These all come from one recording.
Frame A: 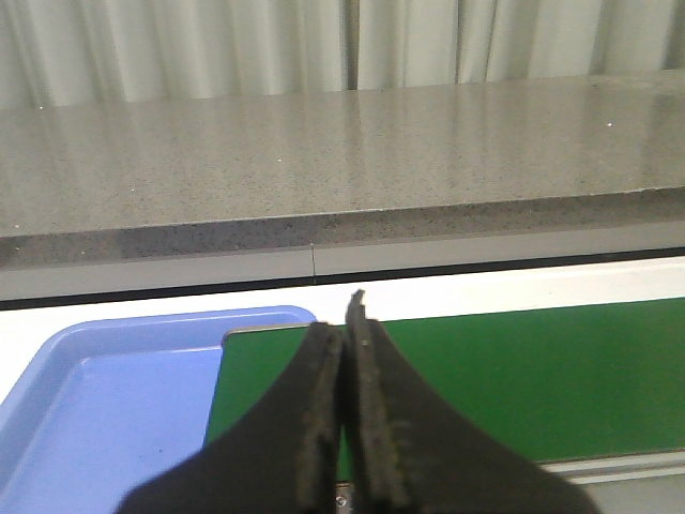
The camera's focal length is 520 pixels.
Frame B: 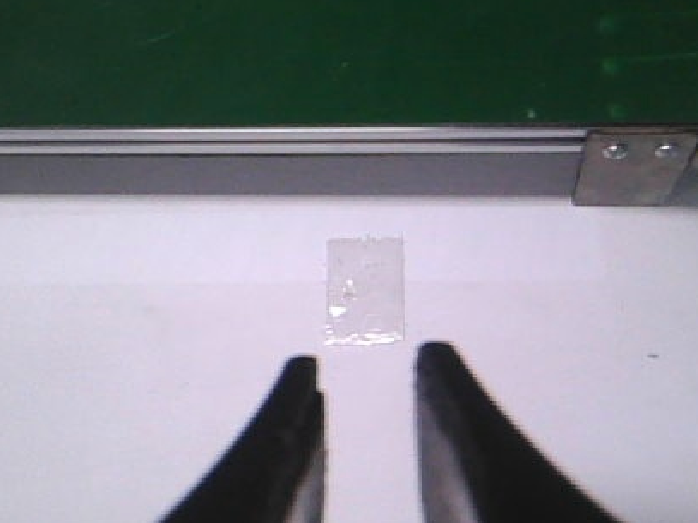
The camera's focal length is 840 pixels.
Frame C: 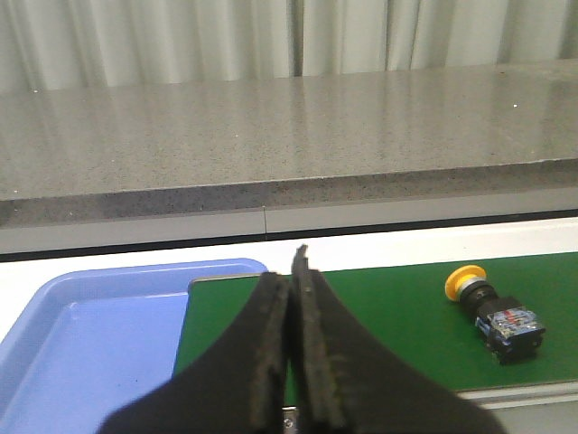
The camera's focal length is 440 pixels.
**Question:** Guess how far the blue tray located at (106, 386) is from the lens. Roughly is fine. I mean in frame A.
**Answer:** approximately 489 mm

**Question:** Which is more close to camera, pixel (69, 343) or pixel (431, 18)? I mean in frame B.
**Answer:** pixel (431, 18)

